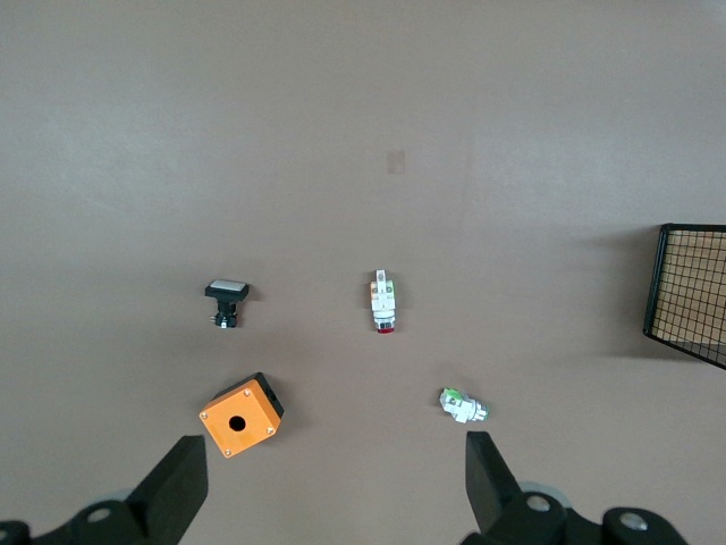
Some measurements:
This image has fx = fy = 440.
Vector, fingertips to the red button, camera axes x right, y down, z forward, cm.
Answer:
3.3, -2.8, 40.6
